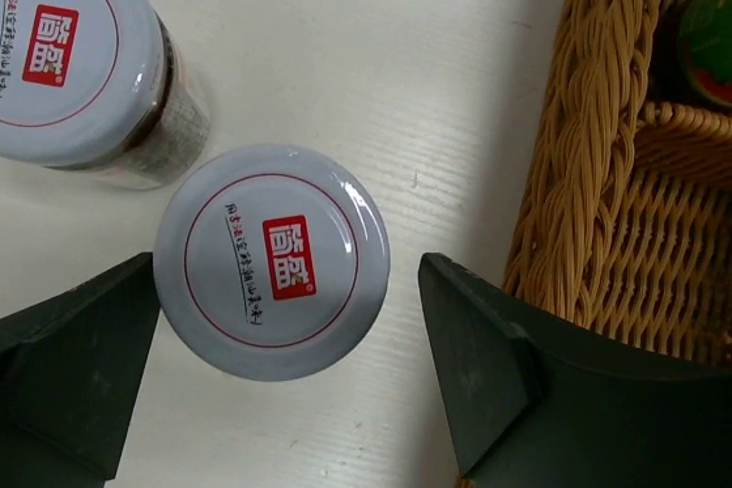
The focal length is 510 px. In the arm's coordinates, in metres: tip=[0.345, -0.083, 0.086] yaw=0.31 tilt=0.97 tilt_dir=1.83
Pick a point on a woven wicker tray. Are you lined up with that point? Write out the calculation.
Woven wicker tray: pixel (624, 240)
Going straight down, the gripper lands at: (289, 265)
Error right in the picture ≈ 0.150 m
Error up in the picture ≈ 0.007 m
Picture right, in the arm's axes = (cos(yaw), sin(yaw)) = (cos(0.31), sin(0.31)) = (0.952, 0.305)
Picture up, in the arm's axes = (-sin(yaw), cos(yaw)) = (-0.305, 0.952)
Move = error right × picture right + error up × picture up = 0.150 × (0.952, 0.305) + 0.007 × (-0.305, 0.952) = (0.141, 0.052) m
Target = tip + move = (0.345, -0.083) + (0.141, 0.052) = (0.486, -0.031) m
Distance to move = √(0.141² + 0.052²) = 0.150 m
Lined up (within 0.02 m)? 0.150 ≥ 0.02, so no
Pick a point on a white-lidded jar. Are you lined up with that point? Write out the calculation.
White-lidded jar: pixel (51, 64)
Going straight down, the gripper lands at: (289, 265)
Error right in the picture ≈ -0.062 m
Error up in the picture ≈ 0.052 m
Picture right, in the arm's axes = (cos(yaw), sin(yaw)) = (cos(0.31), sin(0.31)) = (0.952, 0.305)
Picture up, in the arm's axes = (-sin(yaw), cos(yaw)) = (-0.305, 0.952)
Move = error right × picture right + error up × picture up = -0.062 × (0.952, 0.305) + 0.052 × (-0.305, 0.952) = (-0.075, 0.031) m
Target = tip + move = (0.345, -0.083) + (-0.075, 0.031) = (0.270, -0.052) m
Distance to move = √((-0.075)² + 0.031²) = 0.081 m
Lined up (within 0.02 m)? 0.081 ≥ 0.02, so no
